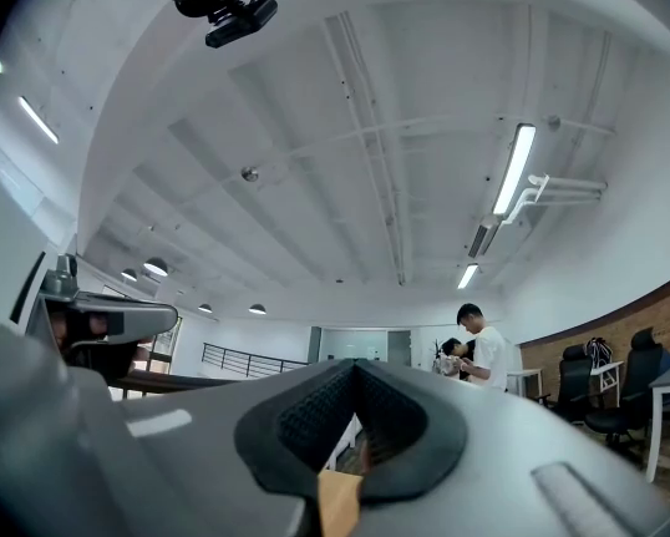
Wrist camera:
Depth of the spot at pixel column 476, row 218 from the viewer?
244 centimeters

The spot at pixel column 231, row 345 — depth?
571 centimeters

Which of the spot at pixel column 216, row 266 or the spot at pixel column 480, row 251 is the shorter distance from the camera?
The spot at pixel column 480, row 251

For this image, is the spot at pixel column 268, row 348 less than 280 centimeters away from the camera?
No

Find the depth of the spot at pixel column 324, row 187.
256 centimeters

